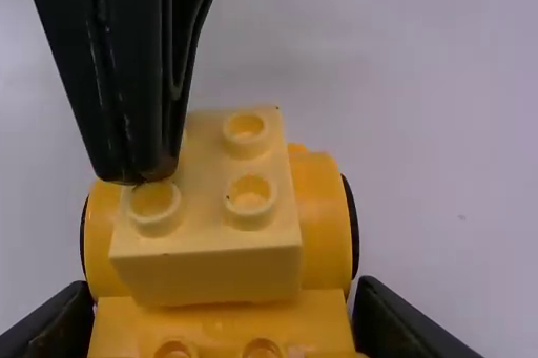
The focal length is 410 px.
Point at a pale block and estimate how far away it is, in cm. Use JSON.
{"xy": [211, 261], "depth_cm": 7.2}
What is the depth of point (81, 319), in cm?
8.6
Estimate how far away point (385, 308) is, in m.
0.08
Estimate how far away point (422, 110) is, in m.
0.14
